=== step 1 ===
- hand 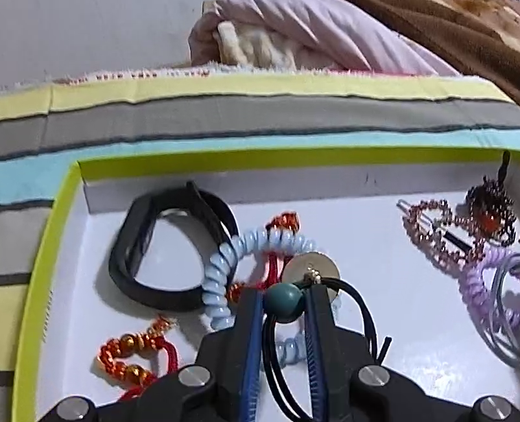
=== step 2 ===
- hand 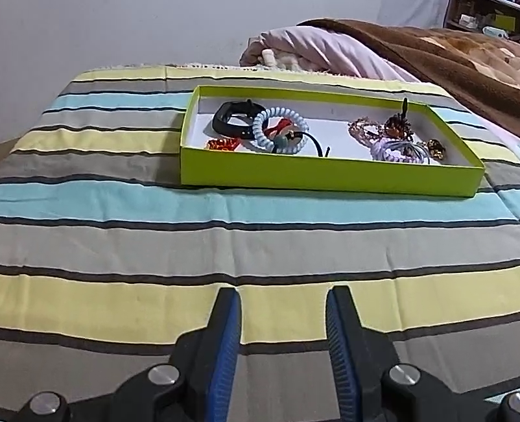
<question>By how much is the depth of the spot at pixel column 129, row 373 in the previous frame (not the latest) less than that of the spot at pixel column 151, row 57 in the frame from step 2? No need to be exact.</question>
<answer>1200 mm</answer>
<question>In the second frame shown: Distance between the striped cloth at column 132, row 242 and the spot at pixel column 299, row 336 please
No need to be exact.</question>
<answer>129 mm</answer>
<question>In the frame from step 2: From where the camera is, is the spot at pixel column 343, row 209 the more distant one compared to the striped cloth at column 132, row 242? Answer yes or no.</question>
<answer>Yes</answer>
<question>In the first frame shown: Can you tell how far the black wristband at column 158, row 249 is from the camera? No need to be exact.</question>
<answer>183 mm</answer>
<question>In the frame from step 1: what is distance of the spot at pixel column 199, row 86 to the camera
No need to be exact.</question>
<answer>300 mm</answer>
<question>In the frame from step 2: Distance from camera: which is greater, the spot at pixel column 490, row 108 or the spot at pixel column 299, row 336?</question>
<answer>The spot at pixel column 490, row 108</answer>
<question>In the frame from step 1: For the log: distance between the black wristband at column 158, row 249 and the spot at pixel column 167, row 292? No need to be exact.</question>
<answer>34 mm</answer>
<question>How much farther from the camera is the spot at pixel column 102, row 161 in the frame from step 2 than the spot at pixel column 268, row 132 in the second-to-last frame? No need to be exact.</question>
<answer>74 mm</answer>
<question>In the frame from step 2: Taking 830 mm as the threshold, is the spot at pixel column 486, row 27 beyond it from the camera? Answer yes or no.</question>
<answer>Yes</answer>
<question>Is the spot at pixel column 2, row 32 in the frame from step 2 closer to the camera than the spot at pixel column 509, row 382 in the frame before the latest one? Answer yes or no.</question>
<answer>No</answer>
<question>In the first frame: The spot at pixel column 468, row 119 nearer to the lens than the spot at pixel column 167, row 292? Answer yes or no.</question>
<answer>No</answer>
